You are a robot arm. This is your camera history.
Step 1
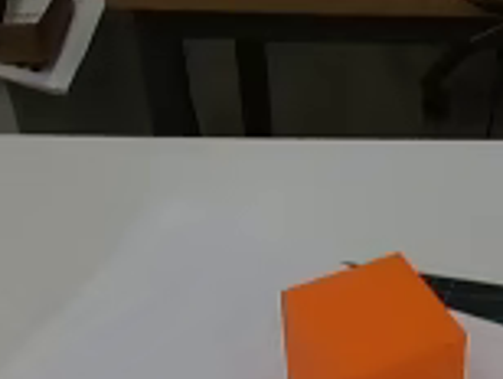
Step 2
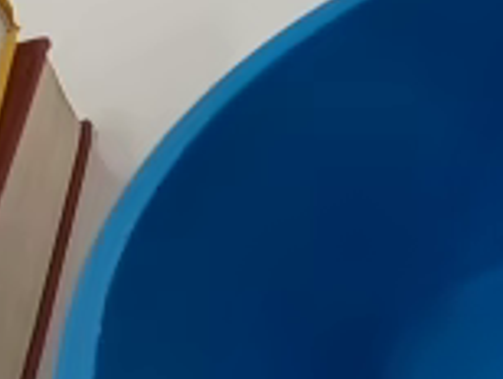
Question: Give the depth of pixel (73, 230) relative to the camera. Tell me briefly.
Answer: 1.1 feet, roughly.

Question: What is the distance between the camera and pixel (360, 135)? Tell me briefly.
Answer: 0.7 feet, roughly.

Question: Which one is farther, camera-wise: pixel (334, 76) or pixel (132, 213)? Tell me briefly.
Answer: Looks like pixel (334, 76).

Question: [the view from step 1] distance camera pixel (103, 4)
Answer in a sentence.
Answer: The depth is 5.7 feet.

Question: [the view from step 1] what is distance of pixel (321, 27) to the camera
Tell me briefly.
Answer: 4.1 feet.

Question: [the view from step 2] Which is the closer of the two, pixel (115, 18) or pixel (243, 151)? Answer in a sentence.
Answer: Pixel (243, 151) is closer to the camera.

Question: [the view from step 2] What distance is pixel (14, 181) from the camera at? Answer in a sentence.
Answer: Its depth is about 1.0 feet.

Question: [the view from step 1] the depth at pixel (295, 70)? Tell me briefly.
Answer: Roughly 8.5 feet.

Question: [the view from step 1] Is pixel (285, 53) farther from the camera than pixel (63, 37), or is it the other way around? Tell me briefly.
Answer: pixel (285, 53)

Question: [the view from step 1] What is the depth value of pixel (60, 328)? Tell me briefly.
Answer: Roughly 1.4 feet.

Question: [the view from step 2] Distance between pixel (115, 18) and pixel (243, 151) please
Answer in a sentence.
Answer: They're about 0.9 feet apart.

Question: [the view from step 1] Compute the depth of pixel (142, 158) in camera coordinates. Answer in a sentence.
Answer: It's 2.5 feet away.

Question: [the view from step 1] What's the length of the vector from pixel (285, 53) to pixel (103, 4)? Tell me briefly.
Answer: Around 3.3 feet, point to point.

